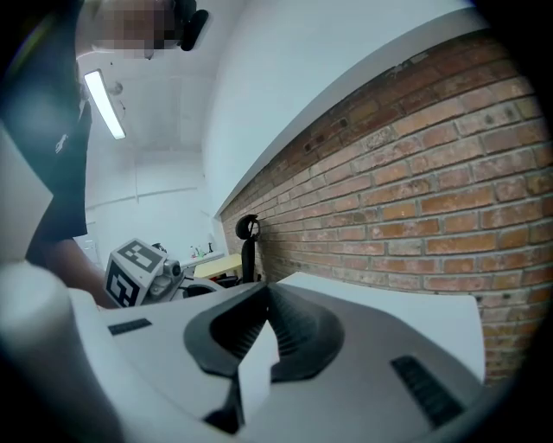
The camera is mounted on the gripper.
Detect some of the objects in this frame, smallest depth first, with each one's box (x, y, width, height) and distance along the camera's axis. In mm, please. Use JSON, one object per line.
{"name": "black office chair", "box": [216, 215, 44, 73], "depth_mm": 793}
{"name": "black headset", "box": [235, 215, 25, 26], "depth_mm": 796}
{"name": "yellow desk", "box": [194, 254, 48, 25], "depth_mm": 1352}

